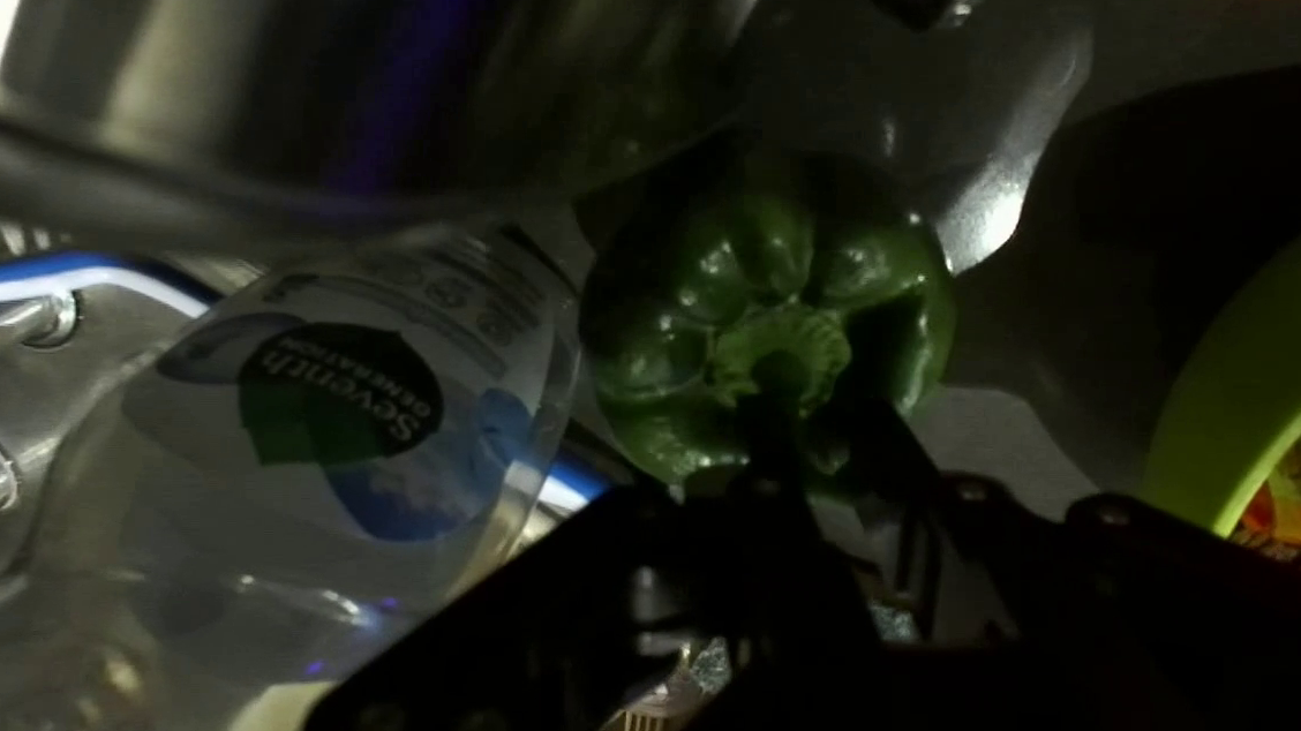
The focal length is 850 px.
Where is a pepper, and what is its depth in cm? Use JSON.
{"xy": [769, 281], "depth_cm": 16.0}
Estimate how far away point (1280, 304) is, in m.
0.175
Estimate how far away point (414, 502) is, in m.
0.164
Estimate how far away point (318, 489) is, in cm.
15.2
